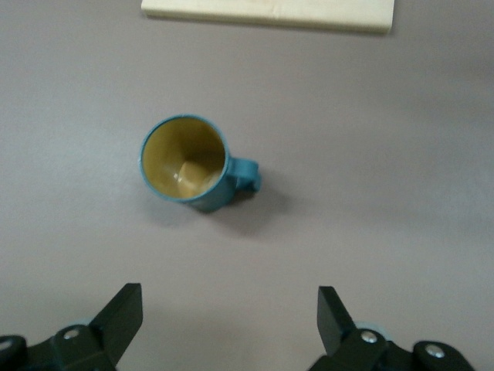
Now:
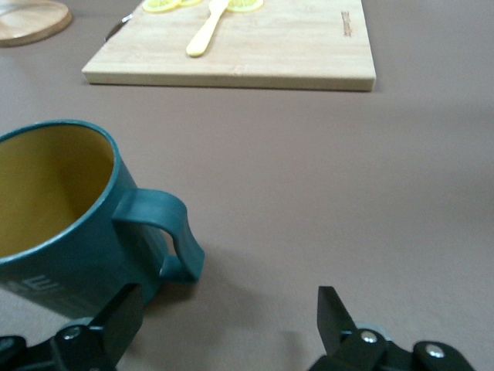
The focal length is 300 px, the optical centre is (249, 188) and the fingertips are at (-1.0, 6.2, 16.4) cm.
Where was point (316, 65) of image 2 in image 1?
[343, 8]
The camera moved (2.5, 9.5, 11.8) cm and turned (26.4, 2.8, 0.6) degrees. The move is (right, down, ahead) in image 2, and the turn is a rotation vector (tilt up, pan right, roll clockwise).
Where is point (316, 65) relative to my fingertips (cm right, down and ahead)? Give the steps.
Same point in image 1: (343, 8)
Lens distortion: small
With the camera's turn undone = (343, 8) rotated by (-26.4, -2.8, -0.6) degrees = (314, 164)
Disparity in y = 164 − 65 = 99 px
Pixels from centre = 164 − 188 = -24 px
Depth = (focal length × move down − pixels from centre × move ahead) / disparity = (300 × 9.5 − (-24) × 11.8) / 99 = (2850 − (-283.2)) / 99 = 3133.2 / 99 = 31.6 cm
Right of the camera ≈ 7.1 cm
Down from the camera ≈ -13.1 cm
From the fingertips = (right, down, depth) − fingertips = (7.1, -13.1, 31.6) − (-1.0, 6.2, 16.4) = (8.1, -19.3, 15.2) cm
Between the fingers? no
